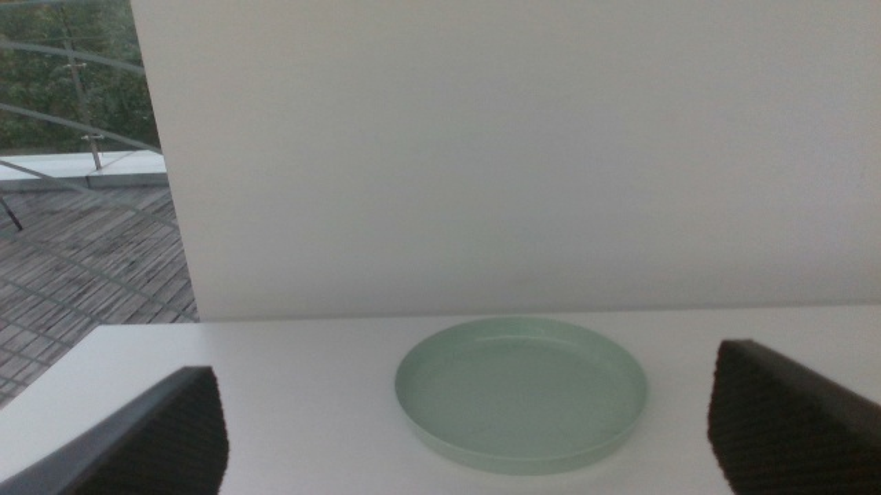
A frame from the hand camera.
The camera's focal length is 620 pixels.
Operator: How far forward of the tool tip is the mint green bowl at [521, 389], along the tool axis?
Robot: The mint green bowl is 12.2 inches ahead.
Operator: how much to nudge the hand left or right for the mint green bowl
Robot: Something like 2.3 inches right.
